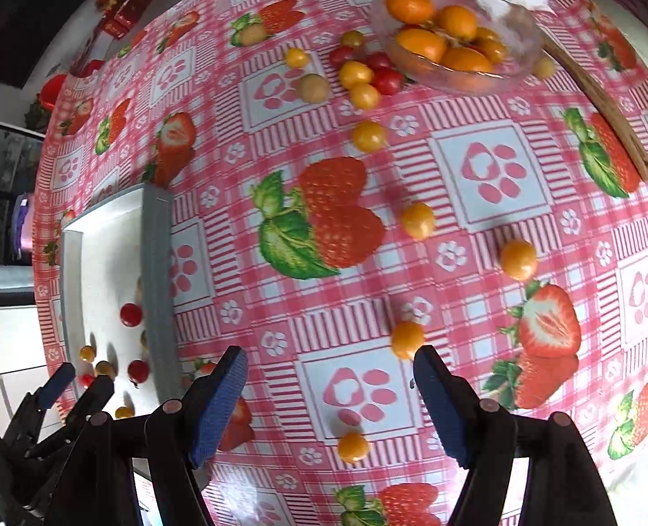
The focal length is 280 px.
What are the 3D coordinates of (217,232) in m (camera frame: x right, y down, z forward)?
(-0.083, -0.025, 0.205)

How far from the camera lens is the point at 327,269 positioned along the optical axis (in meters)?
0.179

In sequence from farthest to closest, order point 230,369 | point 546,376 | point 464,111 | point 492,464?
point 464,111
point 546,376
point 230,369
point 492,464

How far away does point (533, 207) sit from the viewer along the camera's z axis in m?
0.144

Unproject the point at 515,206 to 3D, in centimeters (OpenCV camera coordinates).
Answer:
(12.4, -3.9, 14.8)

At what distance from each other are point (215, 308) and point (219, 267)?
0.032m

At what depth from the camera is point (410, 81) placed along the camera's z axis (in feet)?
0.560

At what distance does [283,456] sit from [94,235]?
1.065ft

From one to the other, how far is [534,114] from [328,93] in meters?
0.159

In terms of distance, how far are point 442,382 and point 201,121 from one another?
10.75 inches

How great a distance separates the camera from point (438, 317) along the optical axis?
0.159 m

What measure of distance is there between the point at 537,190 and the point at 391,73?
12.9 centimetres

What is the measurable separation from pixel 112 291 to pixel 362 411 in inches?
10.86

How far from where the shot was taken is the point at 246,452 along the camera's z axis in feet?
0.621

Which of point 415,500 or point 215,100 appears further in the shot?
point 215,100

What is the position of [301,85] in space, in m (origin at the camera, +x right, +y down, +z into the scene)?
(-0.017, -0.129, 0.171)

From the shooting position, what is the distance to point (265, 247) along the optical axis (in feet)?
0.630

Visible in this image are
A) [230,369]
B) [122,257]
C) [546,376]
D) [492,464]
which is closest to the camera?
[492,464]

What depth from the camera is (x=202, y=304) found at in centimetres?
20.5

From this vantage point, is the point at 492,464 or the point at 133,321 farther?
the point at 133,321

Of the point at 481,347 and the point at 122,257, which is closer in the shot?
the point at 481,347

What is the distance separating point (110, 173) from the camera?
261 mm

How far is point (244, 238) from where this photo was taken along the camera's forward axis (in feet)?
0.648
